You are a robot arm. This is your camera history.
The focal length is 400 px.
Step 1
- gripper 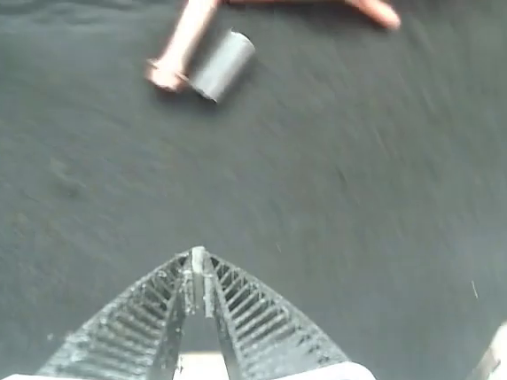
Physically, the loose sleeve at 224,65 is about 38 millimeters in length.
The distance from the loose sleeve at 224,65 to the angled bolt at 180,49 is 24 millimeters.
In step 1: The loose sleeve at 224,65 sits 207 millimeters from the camera.
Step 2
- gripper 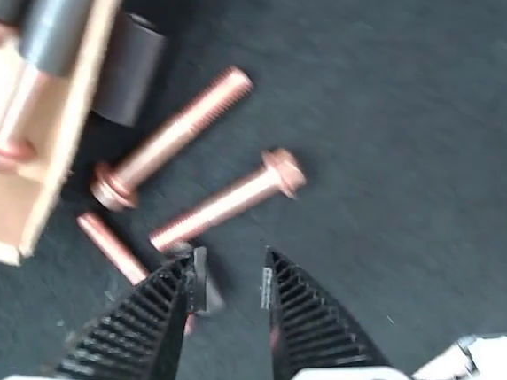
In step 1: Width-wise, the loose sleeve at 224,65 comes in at 19 millimeters.
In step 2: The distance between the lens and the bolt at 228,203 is 169 millimeters.
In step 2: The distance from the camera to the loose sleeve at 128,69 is 140 millimeters.
